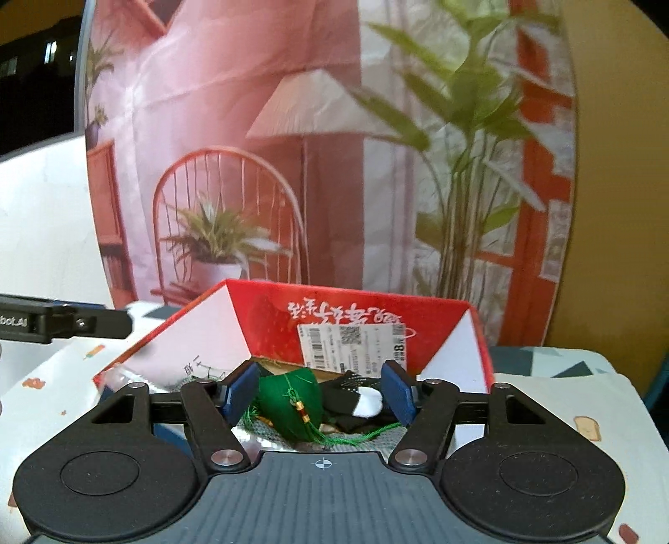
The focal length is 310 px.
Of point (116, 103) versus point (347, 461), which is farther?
point (116, 103)

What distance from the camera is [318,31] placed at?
0.43 meters

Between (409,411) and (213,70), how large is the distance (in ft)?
2.32

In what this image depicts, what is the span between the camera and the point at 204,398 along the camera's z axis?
82 mm

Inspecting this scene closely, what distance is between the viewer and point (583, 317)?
18.43 inches

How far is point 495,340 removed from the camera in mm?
564

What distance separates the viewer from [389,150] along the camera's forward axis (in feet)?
1.63

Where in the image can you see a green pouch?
(285, 403)

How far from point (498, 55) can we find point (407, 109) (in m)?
0.21

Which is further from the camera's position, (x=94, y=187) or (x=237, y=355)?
(x=94, y=187)

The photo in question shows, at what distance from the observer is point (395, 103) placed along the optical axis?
0.46 meters

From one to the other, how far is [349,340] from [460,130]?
0.40 meters

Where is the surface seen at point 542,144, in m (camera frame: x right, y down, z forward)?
(0.383, -0.261, 0.398)

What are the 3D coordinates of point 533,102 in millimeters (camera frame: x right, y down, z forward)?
(366, -332, 373)

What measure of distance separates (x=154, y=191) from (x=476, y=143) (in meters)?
0.72

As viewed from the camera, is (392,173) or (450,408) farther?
(392,173)

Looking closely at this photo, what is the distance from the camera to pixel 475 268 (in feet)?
1.74

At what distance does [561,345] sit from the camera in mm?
507
